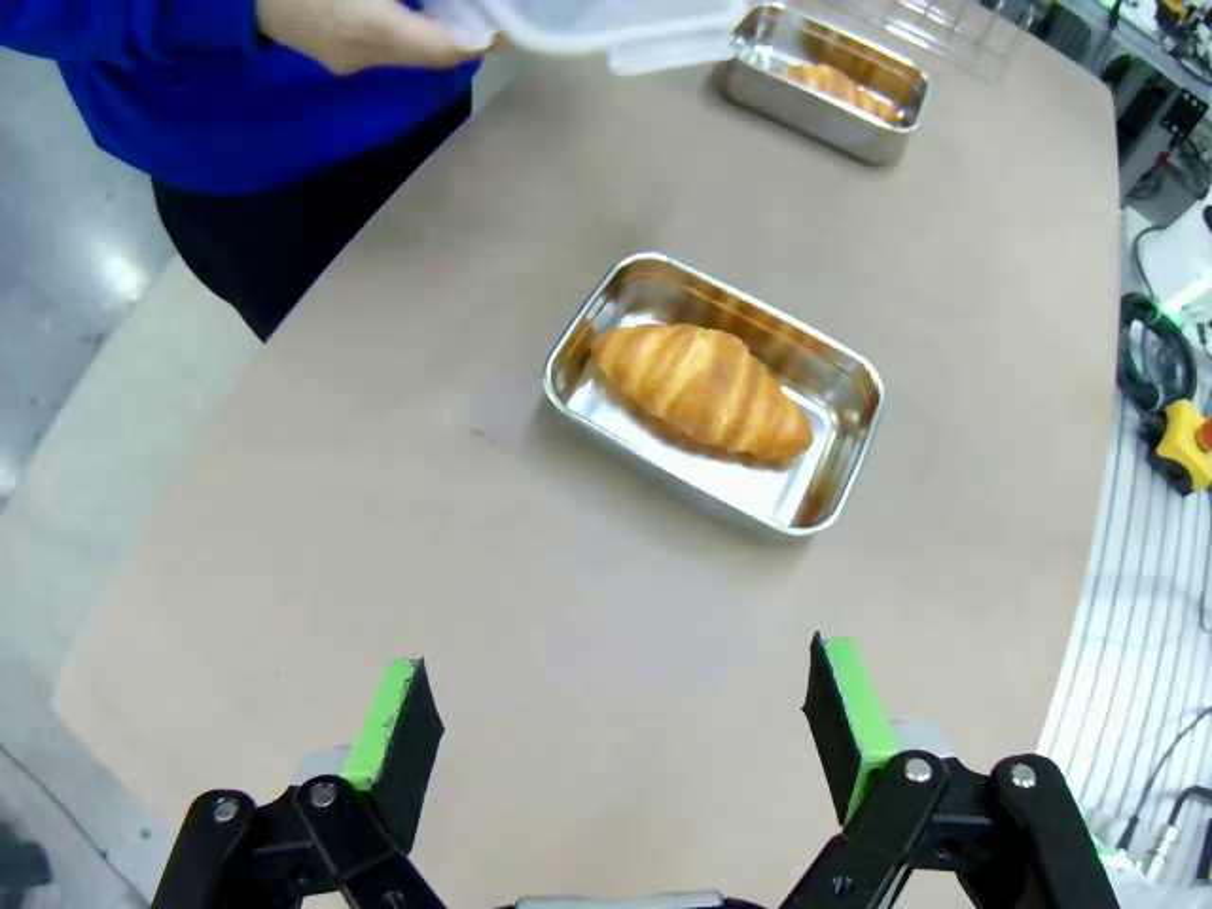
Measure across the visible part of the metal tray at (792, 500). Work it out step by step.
Actual size ≈ 19.4 cm
Edges: (572, 321), (860, 465)
Size in pixels = √((860 − 572)² + (465 − 321)²) = 322 px
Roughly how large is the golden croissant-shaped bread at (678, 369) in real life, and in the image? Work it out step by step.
Actual size ≈ 14.5 cm
Edges: (605, 331), (811, 440)
Size in pixels = √((811 − 605)² + (440 − 331)²) = 233 px
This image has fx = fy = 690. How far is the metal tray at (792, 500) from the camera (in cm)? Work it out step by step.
Distance = focal length × actual size / size in pixels = 690 × 19.4 / 322 = 41.6 cm
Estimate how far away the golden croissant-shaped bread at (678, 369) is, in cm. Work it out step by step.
Distance = focal length × actual size / size in pixels = 690 × 14.5 / 233 = 42.9 cm
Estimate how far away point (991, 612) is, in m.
0.405
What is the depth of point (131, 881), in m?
0.986
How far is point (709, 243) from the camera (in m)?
0.491
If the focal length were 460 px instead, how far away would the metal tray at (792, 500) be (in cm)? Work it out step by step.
Distance = focal length × actual size / size in pixels = 460 × 19.4 / 322 = 27.7 cm
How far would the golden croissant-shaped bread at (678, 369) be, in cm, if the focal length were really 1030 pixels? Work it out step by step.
Distance = focal length × actual size / size in pixels = 1030 × 14.5 / 233 = 64.1 cm
